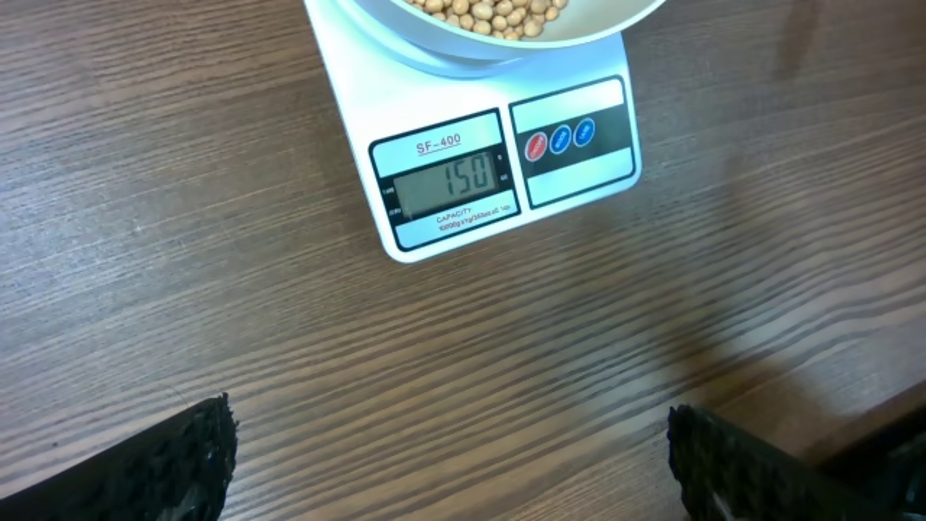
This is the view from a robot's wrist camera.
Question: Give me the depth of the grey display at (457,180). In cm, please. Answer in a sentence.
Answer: The distance from the camera to the grey display at (457,180) is 23.5 centimeters.

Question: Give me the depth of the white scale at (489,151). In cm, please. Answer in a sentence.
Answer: The distance from the camera to the white scale at (489,151) is 23.6 centimeters.

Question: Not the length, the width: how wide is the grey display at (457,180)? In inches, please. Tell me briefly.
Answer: For the grey display at (457,180), the width is 0.8 inches.

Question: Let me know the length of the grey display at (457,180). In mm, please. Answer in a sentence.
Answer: Judging from the image, the grey display at (457,180) is about 50 millimeters long.

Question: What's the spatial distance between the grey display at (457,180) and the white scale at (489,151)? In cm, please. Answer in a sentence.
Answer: In the real scene, the grey display at (457,180) and the white scale at (489,151) are separated by 2.2 centimeters, point to point.

